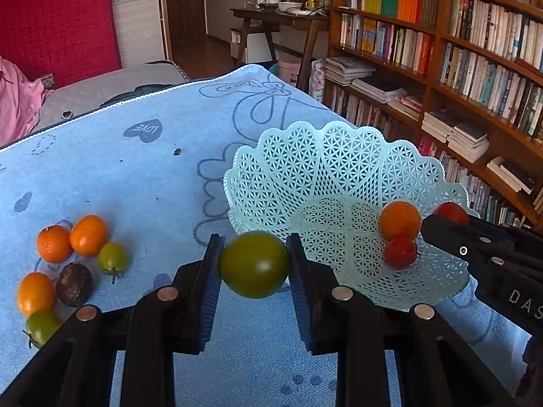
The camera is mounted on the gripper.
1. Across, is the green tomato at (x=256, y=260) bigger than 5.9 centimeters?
No
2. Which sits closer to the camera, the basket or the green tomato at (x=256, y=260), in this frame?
The green tomato
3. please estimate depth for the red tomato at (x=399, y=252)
18.9 centimeters
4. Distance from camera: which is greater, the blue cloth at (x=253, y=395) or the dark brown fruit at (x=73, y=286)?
The dark brown fruit
